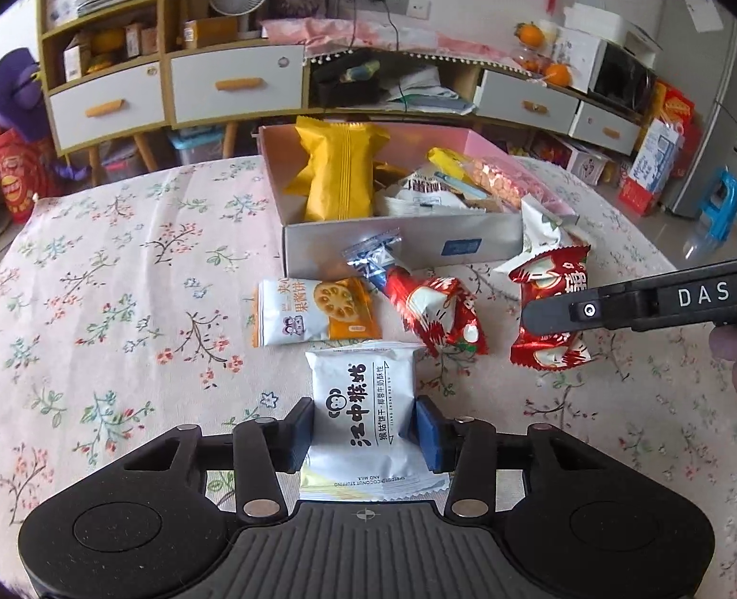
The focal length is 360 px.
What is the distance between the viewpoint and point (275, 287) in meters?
0.211

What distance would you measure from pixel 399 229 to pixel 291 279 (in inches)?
2.91

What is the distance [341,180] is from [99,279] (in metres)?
0.199

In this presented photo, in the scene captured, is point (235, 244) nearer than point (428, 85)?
Yes

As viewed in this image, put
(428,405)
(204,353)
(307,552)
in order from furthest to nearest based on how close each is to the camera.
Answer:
(204,353)
(428,405)
(307,552)

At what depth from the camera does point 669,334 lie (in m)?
0.242

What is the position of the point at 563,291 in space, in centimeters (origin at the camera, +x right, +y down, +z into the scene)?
(9.3, -0.5, 15.2)

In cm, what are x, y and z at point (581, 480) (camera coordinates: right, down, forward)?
(4.5, 3.7, 5.8)

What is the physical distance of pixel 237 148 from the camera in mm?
989

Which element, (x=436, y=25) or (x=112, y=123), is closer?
(x=112, y=123)

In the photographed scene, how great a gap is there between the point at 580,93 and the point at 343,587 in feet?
5.182

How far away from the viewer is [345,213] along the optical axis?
0.718ft

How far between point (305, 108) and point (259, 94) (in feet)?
0.460

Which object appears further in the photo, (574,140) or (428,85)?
(574,140)

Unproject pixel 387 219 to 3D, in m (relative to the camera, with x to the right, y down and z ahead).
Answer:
(0.011, -0.048, 0.211)

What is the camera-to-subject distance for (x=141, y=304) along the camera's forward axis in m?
0.206

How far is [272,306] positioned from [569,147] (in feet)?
4.962

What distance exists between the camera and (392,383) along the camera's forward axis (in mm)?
145

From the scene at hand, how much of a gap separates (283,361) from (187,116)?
3.047ft

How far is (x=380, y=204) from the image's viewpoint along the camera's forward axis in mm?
242

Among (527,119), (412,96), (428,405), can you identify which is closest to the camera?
(428,405)

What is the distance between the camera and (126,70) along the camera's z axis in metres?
0.626

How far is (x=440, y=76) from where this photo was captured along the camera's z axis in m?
1.049
